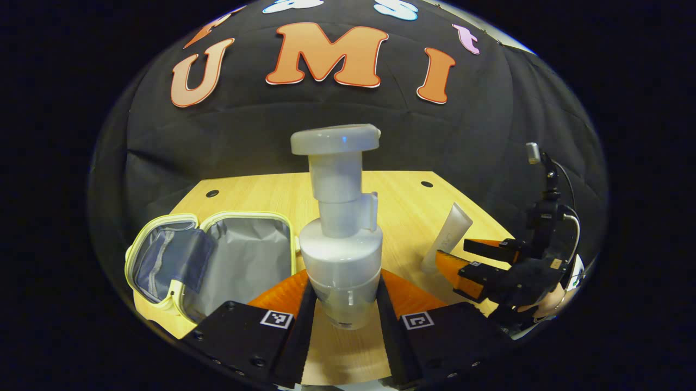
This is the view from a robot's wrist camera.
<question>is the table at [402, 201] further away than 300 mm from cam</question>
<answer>Yes.</answer>
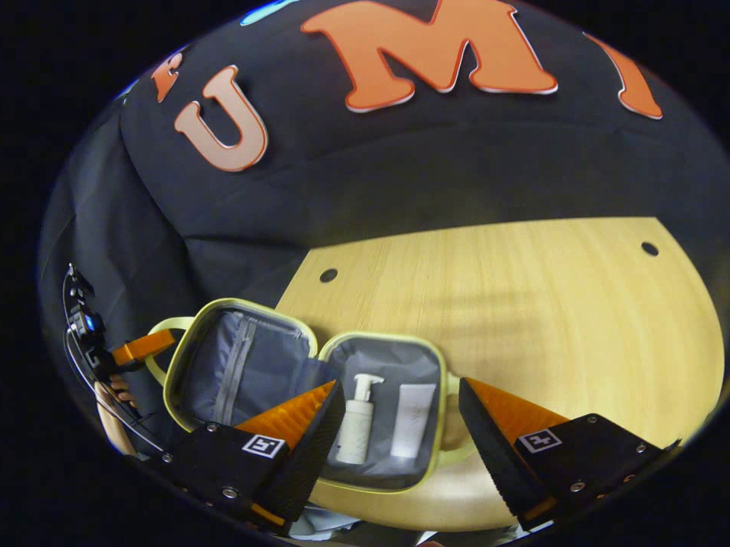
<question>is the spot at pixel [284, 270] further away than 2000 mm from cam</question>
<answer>No.</answer>
